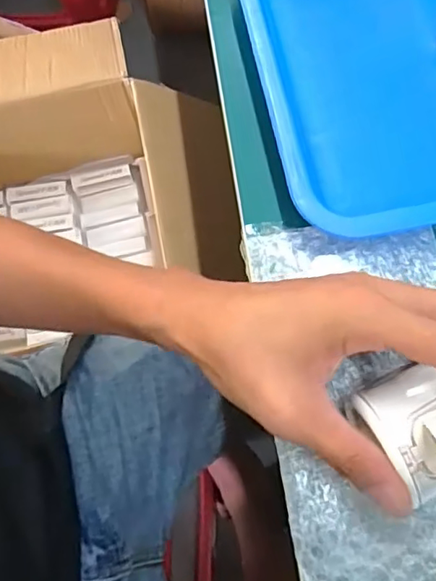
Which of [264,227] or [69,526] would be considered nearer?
[264,227]

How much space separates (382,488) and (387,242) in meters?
0.147

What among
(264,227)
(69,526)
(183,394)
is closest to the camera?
(264,227)

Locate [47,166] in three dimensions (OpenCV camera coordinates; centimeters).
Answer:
(-28.0, -21.4, 91.2)

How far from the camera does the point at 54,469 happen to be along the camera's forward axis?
44.6 cm

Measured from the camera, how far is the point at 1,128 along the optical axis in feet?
2.641

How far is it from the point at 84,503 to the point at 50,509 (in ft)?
0.138

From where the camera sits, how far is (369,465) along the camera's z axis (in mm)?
253

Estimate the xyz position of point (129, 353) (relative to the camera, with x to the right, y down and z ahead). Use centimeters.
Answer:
(-8.2, 5.4, 54.8)

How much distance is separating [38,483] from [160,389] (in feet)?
0.470

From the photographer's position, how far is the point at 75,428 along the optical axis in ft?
1.598

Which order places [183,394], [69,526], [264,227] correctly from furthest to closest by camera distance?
1. [183,394]
2. [69,526]
3. [264,227]

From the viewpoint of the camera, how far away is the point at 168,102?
81.1 cm

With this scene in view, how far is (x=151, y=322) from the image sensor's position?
0.950 feet

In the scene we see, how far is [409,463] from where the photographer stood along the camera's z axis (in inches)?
9.99

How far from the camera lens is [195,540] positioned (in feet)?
2.768

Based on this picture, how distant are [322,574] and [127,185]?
2.572 ft

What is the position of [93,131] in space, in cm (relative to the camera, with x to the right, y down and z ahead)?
(-19.1, -25.5, 84.4)

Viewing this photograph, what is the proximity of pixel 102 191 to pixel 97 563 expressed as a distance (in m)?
0.655

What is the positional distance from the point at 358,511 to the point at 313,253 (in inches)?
5.61

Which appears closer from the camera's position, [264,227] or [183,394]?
[264,227]

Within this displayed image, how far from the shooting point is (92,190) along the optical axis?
3.194ft
